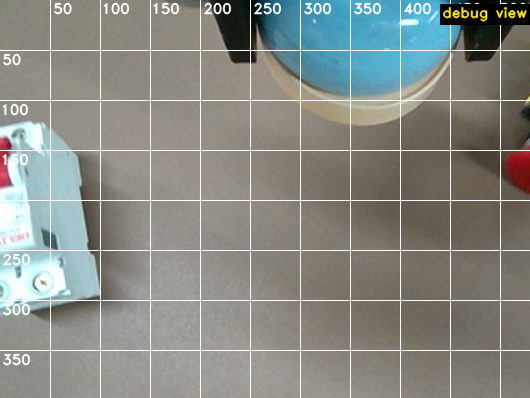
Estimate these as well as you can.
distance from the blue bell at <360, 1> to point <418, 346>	180 mm
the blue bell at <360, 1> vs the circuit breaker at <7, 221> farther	the circuit breaker
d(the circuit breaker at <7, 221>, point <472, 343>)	211 mm
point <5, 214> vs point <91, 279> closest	point <5, 214>
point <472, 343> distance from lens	251 mm
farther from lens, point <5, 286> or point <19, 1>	point <19, 1>
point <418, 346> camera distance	252 mm
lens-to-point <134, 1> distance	303 mm
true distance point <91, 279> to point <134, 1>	151 mm
